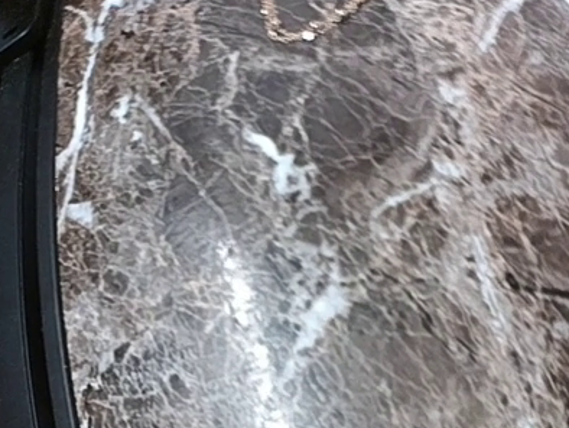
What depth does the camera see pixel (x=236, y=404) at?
I'd say 12.1 centimetres.
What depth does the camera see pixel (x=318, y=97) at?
I'd say 15.0 centimetres.
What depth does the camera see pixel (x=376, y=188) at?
I'd say 13.2 centimetres.
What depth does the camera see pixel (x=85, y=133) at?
I'd say 17.7 centimetres.
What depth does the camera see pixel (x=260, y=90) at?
I'd say 15.8 centimetres.
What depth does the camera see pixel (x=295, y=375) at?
I'd say 12.0 centimetres.
